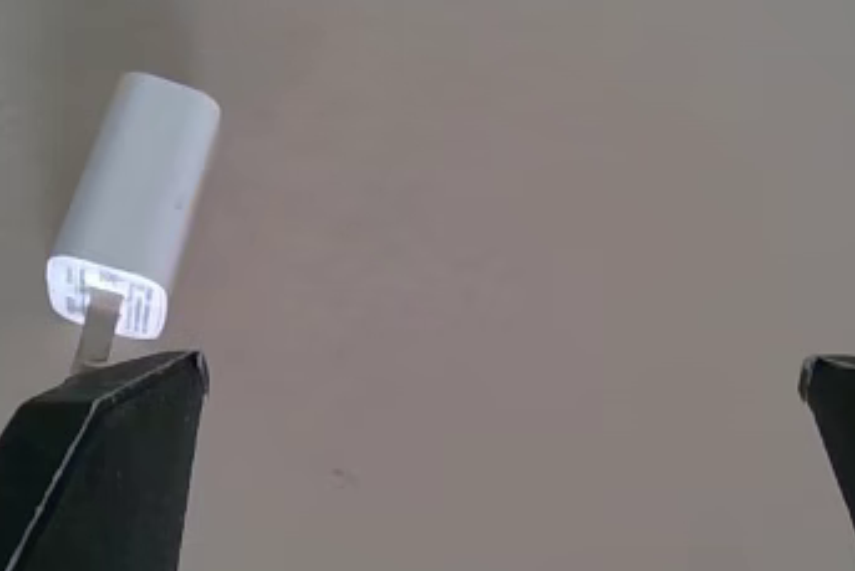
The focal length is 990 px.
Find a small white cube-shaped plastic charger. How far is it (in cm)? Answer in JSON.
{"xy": [125, 228], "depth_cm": 19.9}
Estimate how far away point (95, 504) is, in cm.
7.3
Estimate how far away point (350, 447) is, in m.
0.23
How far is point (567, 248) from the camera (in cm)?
27.9
